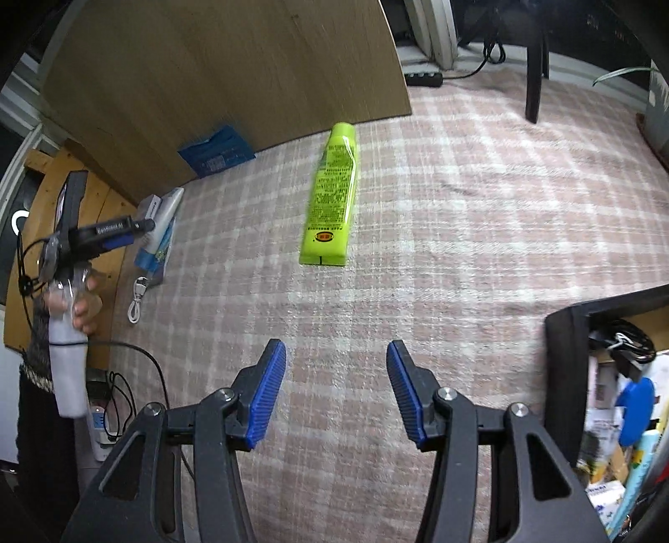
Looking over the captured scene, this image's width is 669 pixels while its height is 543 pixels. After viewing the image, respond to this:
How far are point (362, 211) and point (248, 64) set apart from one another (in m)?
0.204

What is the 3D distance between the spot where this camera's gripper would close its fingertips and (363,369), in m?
0.061

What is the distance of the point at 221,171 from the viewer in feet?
1.059

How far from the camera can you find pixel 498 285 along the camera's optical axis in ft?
0.520

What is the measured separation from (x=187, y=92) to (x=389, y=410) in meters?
0.384

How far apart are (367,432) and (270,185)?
26.2cm

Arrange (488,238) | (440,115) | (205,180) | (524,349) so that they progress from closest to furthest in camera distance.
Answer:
(524,349) < (488,238) < (440,115) < (205,180)

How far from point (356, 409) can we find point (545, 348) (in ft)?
0.482

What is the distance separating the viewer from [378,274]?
0.642 feet

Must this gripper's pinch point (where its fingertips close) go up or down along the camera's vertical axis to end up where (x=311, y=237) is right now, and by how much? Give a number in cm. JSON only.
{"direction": "up", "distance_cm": 7.1}

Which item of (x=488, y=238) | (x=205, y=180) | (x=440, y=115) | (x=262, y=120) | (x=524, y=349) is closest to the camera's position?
(x=524, y=349)

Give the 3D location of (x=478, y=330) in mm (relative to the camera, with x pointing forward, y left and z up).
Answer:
(156, -99, -37)

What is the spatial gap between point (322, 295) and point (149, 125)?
0.336 metres

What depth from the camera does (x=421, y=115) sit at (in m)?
0.226

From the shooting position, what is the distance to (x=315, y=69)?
0.652ft

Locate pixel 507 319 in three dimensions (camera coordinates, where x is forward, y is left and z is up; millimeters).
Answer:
(149, -121, -29)

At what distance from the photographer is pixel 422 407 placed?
70mm

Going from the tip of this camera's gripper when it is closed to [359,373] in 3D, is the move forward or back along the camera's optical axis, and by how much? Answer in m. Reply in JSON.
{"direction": "forward", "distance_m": 0.049}

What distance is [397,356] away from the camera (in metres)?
0.100

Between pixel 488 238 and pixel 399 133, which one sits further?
pixel 399 133

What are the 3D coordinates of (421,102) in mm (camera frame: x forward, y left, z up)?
(232, -99, 201)

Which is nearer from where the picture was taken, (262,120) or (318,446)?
(318,446)

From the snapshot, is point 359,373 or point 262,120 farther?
point 262,120

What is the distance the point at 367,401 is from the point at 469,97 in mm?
329

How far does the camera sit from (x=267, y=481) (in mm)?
172

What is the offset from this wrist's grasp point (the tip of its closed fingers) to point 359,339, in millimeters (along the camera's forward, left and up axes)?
(57, -17, -9)

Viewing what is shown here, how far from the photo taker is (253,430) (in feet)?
0.214
